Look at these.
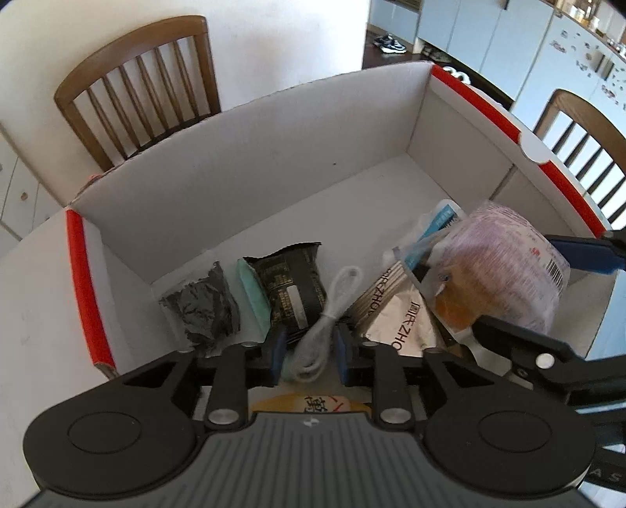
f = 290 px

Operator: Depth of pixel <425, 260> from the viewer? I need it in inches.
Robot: 6.0 in.
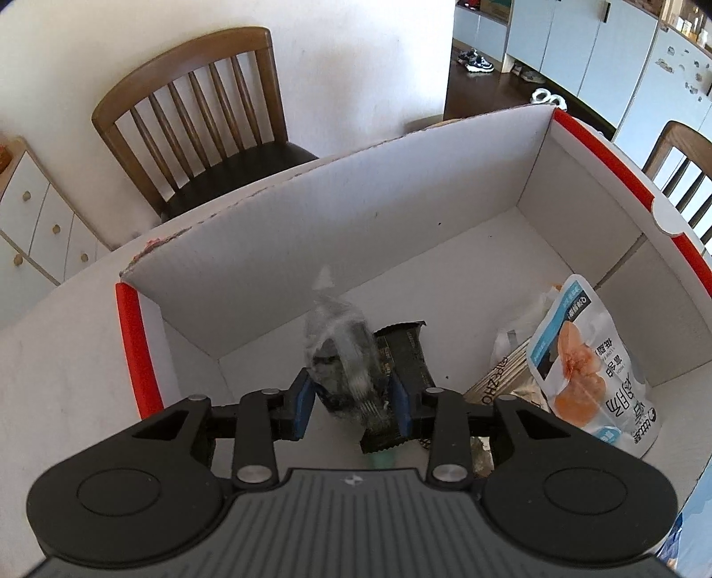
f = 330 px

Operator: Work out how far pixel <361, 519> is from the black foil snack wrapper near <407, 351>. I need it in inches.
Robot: 5.3 in.
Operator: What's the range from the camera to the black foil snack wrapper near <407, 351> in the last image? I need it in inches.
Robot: 7.1 in.
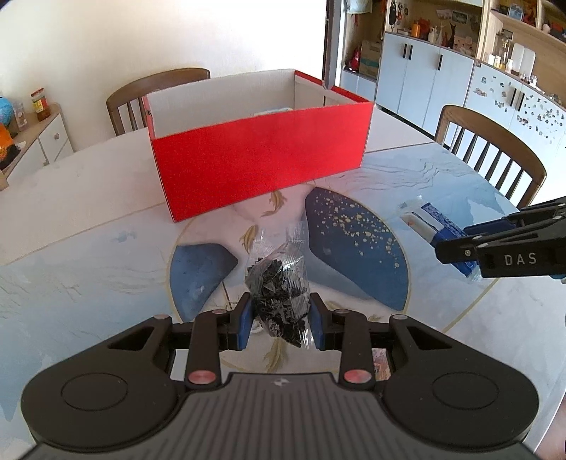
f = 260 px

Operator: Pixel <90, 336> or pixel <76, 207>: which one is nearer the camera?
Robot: Pixel <90, 336>.
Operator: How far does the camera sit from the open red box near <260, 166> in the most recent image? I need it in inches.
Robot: 11.6 in.
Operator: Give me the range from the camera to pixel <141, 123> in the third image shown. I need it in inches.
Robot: 36.9 in.
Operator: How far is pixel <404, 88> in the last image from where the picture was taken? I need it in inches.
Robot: 77.0 in.
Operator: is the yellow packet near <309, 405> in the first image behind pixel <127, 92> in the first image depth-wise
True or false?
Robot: False.
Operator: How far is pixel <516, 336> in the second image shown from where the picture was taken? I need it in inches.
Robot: 6.8 in.
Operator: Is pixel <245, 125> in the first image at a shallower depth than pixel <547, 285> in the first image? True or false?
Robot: False.
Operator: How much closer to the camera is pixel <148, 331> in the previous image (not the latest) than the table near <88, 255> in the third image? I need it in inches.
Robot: 5.3 in.
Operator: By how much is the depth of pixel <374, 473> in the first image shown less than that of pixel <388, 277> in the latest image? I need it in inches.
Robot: 8.0 in.
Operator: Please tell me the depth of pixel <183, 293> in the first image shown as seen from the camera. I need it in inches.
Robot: 7.4 in.
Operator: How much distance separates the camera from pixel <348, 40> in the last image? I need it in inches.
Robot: 91.9 in.
